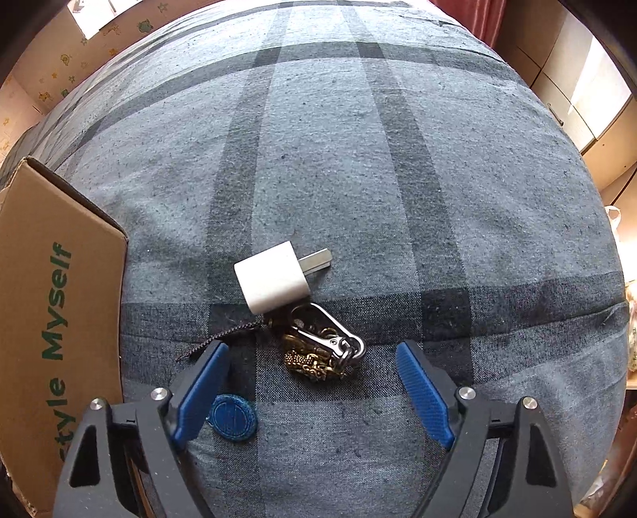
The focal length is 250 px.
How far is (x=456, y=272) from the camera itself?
4.56 inches

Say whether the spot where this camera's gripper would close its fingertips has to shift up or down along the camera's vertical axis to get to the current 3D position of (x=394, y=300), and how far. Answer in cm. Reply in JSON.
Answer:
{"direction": "up", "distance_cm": 2.5}

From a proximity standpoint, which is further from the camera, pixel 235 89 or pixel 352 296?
pixel 235 89

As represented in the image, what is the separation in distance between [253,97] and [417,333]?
0.220 metres

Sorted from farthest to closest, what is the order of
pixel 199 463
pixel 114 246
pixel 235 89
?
pixel 235 89, pixel 114 246, pixel 199 463

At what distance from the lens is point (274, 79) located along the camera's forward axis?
0.568 feet

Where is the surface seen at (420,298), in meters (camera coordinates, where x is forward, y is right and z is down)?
(0.115, 0.054, 0.011)

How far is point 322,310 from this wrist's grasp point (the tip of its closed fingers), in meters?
0.022

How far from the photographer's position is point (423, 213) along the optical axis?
127 millimetres

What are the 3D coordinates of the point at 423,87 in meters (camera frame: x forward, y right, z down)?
(0.156, 0.099, -0.172)

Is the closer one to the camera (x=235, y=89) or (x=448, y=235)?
(x=448, y=235)

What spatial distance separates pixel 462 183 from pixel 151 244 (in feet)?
0.693

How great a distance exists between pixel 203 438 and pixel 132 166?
0.231 m

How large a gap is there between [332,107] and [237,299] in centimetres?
15.4

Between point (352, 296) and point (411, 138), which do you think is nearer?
point (352, 296)

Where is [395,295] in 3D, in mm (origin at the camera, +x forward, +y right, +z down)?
(117, 41, 10)

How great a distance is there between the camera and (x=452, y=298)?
113 millimetres

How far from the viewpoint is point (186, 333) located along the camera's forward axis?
12.5 centimetres

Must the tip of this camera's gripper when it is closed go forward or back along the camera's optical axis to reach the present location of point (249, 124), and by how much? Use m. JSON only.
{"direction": "forward", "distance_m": 0.029}

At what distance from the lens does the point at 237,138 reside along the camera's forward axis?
0.511 ft

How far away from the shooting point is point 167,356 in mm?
123

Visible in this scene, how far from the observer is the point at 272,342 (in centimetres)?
12.1

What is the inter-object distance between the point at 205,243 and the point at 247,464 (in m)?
0.130

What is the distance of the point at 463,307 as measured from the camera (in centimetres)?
11.1

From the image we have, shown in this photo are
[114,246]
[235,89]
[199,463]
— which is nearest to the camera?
[199,463]

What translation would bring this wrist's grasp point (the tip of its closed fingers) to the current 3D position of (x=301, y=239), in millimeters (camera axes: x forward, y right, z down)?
(1, -8, -56)

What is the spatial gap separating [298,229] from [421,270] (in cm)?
6.9
